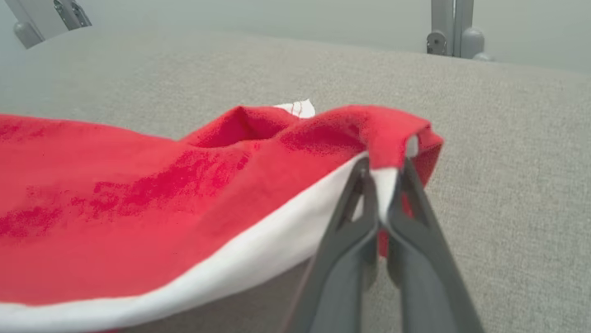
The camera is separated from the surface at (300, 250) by eleven centimetres.
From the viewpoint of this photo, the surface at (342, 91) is thirty-eight centimetres away.
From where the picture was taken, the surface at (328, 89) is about thirty-nine centimetres away.
